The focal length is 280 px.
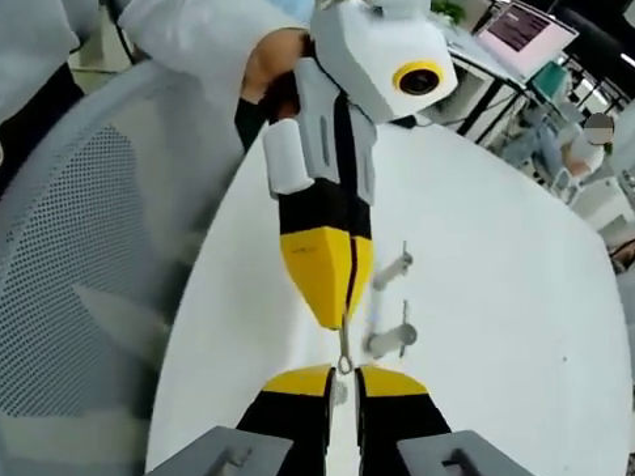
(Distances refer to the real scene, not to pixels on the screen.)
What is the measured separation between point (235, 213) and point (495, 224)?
418mm

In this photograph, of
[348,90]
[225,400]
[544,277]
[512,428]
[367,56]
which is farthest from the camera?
[544,277]

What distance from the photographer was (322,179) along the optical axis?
115mm

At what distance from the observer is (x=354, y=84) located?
0.437ft

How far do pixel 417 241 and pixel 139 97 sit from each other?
1.145 ft

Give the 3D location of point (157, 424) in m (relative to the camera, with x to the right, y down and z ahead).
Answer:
(-0.141, 0.158, 0.169)

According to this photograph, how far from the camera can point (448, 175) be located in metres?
0.439

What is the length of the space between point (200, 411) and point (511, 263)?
0.474 m

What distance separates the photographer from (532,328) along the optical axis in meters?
0.321

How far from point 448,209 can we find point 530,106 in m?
2.792

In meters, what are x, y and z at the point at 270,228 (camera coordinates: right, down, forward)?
(-0.051, -0.011, 0.296)

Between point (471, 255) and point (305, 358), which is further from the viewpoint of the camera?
point (471, 255)

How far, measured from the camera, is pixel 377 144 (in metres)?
0.424

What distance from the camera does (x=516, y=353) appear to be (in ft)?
0.957

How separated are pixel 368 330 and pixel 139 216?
0.810ft

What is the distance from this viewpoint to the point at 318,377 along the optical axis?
0.310 ft

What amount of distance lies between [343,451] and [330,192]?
227mm

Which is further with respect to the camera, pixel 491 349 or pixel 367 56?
pixel 491 349

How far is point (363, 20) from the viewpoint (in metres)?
0.102

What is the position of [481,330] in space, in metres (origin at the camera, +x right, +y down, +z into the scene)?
(0.209, 0.118, 0.298)

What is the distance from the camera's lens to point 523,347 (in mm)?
300

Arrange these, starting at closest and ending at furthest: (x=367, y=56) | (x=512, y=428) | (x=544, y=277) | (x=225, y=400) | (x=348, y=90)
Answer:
1. (x=367, y=56)
2. (x=348, y=90)
3. (x=225, y=400)
4. (x=512, y=428)
5. (x=544, y=277)

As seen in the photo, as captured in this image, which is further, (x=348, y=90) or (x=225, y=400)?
(x=225, y=400)
